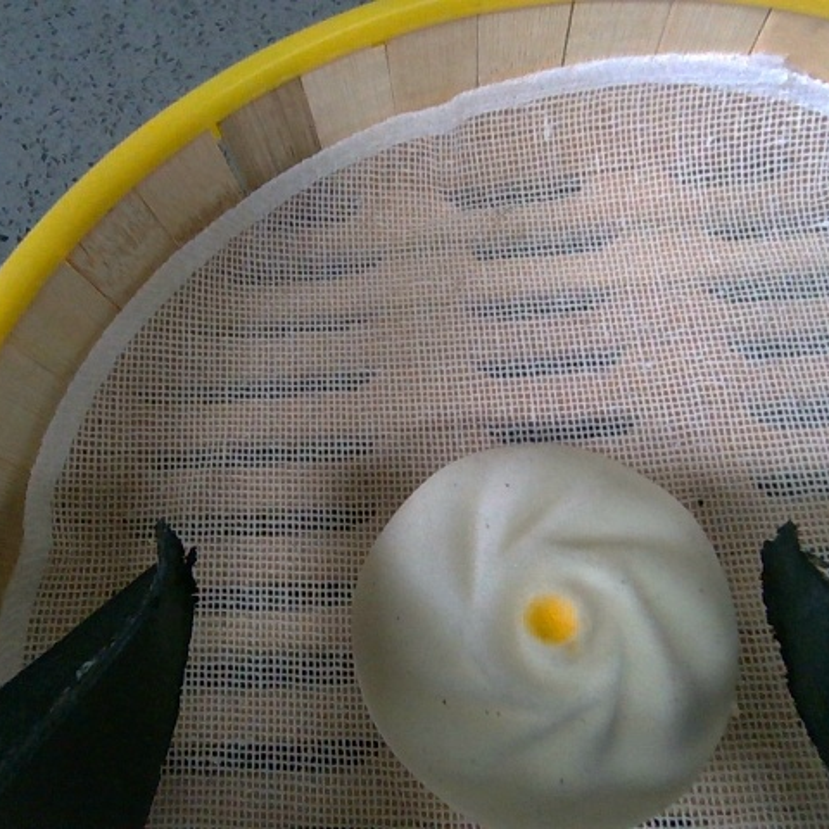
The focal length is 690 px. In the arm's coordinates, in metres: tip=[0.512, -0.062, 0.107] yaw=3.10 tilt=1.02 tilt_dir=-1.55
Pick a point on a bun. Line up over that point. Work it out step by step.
Bun: at (536, 648)
Where the gripper would land: (464, 569)
Offset right in the image ≈ 0.009 m
Offset up in the image ≈ -0.013 m
Image right, in the arm's axes = (cos(yaw), sin(yaw)) = (cos(3.10), sin(3.10)) = (-0.999, 0.042)
Image up, in the arm's axes = (-sin(yaw), cos(yaw)) = (-0.042, -0.999)
Move = offset right · image right + offset up · image up = 0.009 · (-0.999, 0.042) + (-0.013) · (-0.042, -0.999) = (-0.008, 0.013) m
Goal = tip + move = (0.512, -0.062) + (-0.008, 0.013) = (0.504, -0.049) m
Distance to move = √((-0.008)² + 0.013²) = 0.015 m
Lined up before moving (within 0.02 m)? 0.015 < 0.02, so yes
